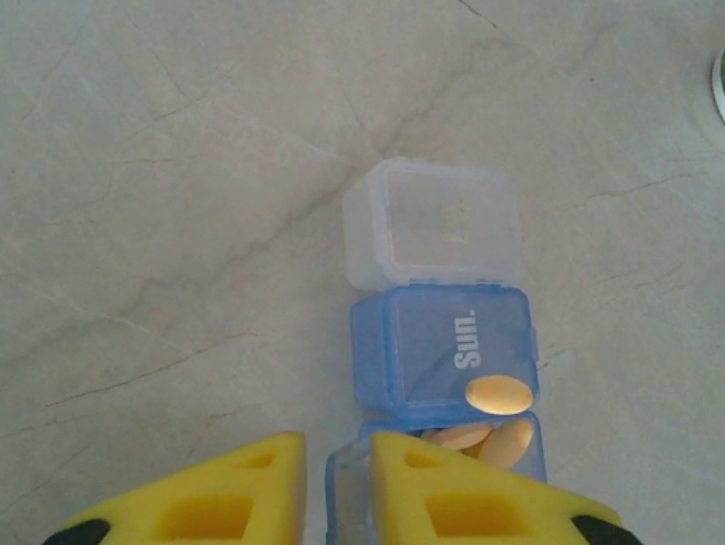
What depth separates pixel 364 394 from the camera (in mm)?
127

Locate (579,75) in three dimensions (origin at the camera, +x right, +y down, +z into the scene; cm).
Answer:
(7.6, -6.9, 19.4)

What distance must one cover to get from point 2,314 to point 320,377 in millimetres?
69

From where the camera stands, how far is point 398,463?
7.7cm

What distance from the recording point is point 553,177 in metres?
0.179

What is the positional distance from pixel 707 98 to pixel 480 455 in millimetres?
183

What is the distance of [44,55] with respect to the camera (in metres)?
0.118

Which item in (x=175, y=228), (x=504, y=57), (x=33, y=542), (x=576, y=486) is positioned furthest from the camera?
(x=504, y=57)

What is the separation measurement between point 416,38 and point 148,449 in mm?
134

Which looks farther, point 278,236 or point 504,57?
point 504,57

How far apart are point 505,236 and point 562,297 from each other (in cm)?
4.3

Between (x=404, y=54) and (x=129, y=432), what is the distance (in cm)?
12.5

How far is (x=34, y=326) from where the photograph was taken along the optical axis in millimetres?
108

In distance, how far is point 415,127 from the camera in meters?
0.159

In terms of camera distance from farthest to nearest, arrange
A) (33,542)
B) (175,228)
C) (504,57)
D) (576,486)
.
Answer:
(504,57)
(576,486)
(175,228)
(33,542)

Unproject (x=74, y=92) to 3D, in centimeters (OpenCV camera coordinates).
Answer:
(-6.5, -4.1, 12.0)

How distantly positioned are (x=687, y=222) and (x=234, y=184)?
164 mm

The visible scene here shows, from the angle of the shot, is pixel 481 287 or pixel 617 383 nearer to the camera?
pixel 481 287

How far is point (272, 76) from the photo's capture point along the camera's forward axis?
142 mm

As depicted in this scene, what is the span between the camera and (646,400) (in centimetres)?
17.7

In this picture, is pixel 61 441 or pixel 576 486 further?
pixel 576 486

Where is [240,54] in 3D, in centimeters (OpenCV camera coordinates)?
(-3.1, -5.6, 13.9)

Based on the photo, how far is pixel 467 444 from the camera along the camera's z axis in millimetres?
132
